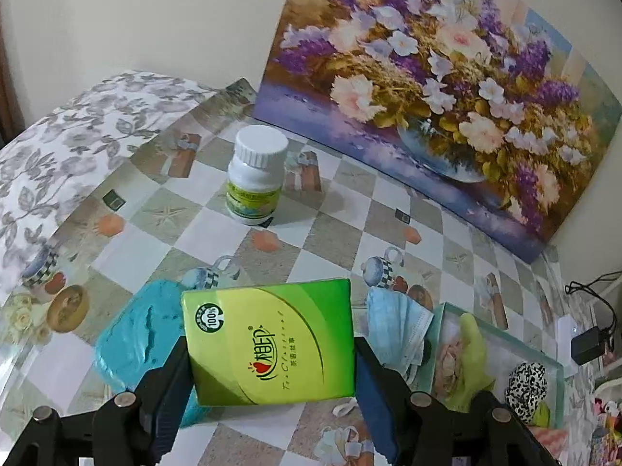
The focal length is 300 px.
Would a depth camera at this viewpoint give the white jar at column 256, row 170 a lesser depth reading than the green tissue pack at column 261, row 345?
no
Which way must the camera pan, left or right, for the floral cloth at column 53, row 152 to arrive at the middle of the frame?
left
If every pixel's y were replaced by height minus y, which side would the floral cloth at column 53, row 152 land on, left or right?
left
